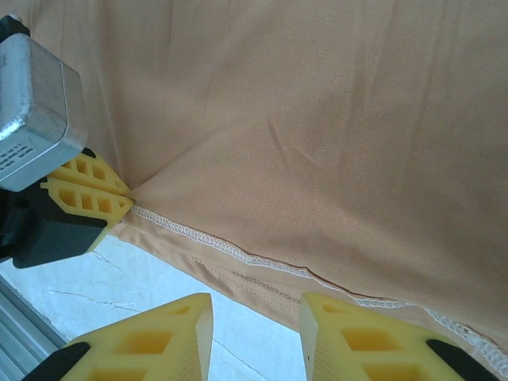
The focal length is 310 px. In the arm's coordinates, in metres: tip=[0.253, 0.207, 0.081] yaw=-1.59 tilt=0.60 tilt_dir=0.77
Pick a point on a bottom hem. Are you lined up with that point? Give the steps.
Bottom hem: pixel (238, 255)
Going straight down, the gripper lands at: (316, 254)
Error right in the image ≈ -0.045 m
Error up in the image ≈ -0.006 m
Image right, in the arm's axes = (cos(yaw), sin(yaw)) = (cos(-1.59), sin(-1.59)) = (-0.019, -1.000)
Image up, in the arm's axes = (-sin(yaw), cos(yaw)) = (1.000, -0.019)
Move = error right · image right + error up · image up = -0.045 · (-0.019, -1.000) + (-0.006) · (1.000, -0.019) = (-0.005, 0.045) m
New position = tip + move = (0.253, 0.207) + (-0.005, 0.045) = (0.248, 0.252) m
Distance to move = √((-0.005)² + 0.045²) = 0.045 m
Lined up (within 0.02 m)? 0.045 ≥ 0.02, so no
